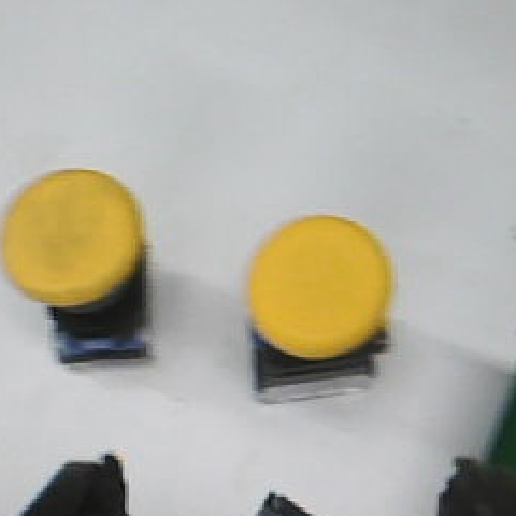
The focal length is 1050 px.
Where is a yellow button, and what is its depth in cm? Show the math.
Pixel: (321, 271)
Opposite edges: (248, 287), (390, 287)
Span in pixels = 390 - 248 = 142 px
Real span ≈ 3.6 cm
Depth = focal length · real span / span in pixels = 1050 · 3.6 / 142 = 26.6 cm
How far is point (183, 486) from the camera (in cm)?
32.6
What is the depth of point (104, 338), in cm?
30.9
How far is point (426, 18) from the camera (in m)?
0.38
